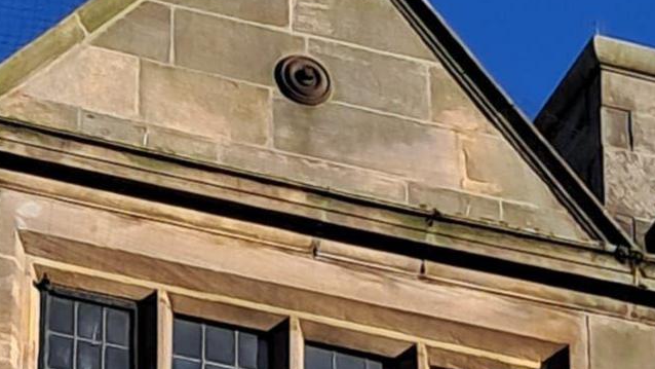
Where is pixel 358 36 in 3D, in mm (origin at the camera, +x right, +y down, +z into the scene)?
(196, -927, 26598)

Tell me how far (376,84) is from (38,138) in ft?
8.28

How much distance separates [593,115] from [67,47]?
4.78 meters

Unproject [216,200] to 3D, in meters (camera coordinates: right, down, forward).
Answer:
(-0.66, 0.10, 25.26)

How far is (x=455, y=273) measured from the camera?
1017 inches

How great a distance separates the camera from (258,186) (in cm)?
2536

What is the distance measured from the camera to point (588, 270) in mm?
26135

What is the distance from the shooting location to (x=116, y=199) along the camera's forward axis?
82.3 ft

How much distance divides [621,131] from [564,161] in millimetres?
2334

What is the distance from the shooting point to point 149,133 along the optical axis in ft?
83.5

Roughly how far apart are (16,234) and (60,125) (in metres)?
0.80

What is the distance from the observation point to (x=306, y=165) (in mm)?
25824

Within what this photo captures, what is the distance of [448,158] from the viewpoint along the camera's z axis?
2632 centimetres

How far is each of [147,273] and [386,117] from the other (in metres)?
2.11

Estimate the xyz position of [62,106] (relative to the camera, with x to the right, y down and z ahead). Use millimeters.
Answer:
(-1589, -467, 25354)

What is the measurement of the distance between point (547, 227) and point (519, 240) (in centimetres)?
39

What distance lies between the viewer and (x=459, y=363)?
25.7 meters

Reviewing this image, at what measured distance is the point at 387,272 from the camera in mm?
25645
